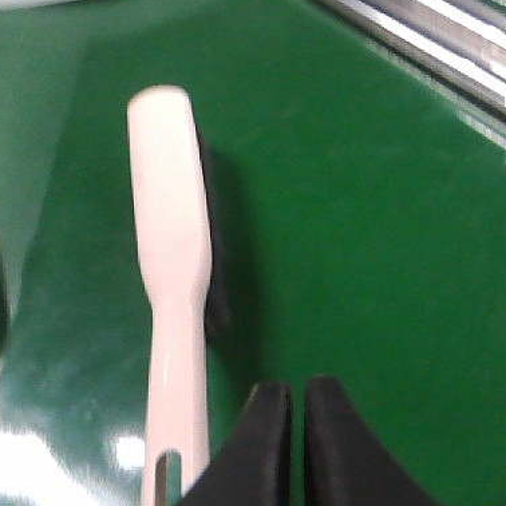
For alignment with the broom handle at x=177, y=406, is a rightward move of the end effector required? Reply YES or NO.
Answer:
NO
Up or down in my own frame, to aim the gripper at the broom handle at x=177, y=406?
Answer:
down
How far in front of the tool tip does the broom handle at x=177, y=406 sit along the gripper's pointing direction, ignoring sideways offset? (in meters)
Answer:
0.123 meters
